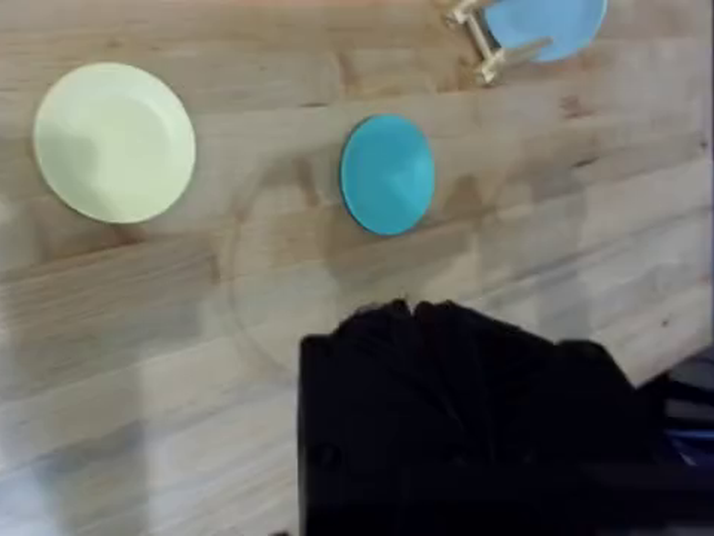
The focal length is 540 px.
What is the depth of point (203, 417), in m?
0.46
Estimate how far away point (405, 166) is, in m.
0.54
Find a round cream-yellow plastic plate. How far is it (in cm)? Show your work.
Pixel: (115, 134)
Edges: (34, 142), (194, 142)
Apparent span = 194 − 34 = 160 px
True span ≈ 11.3 cm
Distance from the camera = focal length × true span ÷ apparent span = 540 × 11.3 ÷ 160 = 38.1 cm
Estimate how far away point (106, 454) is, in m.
0.42
